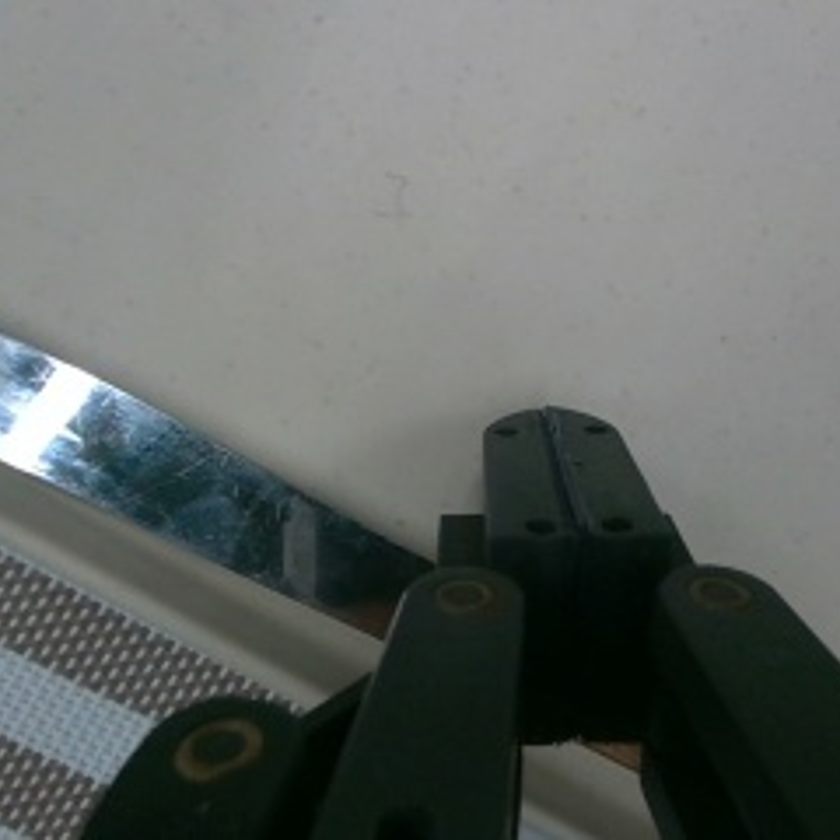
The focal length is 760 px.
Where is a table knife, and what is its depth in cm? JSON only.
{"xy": [57, 428], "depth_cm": 10.2}
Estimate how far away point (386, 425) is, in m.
0.11
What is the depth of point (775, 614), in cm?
6.8
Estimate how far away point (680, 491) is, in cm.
11.6
